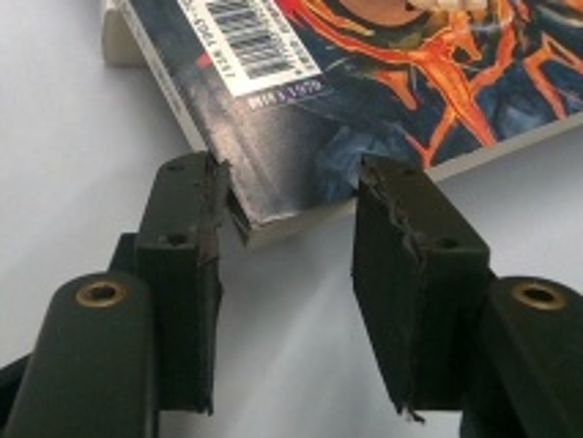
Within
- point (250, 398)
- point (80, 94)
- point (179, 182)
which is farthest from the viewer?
point (80, 94)

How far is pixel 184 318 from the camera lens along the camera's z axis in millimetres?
71

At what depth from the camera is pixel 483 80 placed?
125mm

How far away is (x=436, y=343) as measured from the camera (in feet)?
0.24

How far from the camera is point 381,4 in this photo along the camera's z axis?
0.426 feet

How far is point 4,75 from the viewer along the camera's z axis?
0.414 feet

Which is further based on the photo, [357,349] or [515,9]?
[515,9]

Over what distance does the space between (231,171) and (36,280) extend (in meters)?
0.04

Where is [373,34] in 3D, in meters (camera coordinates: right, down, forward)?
(0.017, -0.038, 0.123)

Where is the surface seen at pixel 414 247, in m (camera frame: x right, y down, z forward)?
(0.015, 0.003, 0.074)

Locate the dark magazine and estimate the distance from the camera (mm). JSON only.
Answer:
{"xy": [433, 9], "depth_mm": 134}

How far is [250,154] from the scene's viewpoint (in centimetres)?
9.9

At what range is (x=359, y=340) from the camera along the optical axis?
120 millimetres

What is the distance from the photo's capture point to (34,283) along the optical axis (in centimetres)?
10.7

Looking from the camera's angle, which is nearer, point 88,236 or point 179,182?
point 179,182

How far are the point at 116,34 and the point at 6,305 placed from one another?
0.06 metres

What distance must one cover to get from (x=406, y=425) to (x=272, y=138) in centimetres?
6.0

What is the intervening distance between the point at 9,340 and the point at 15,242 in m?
0.02
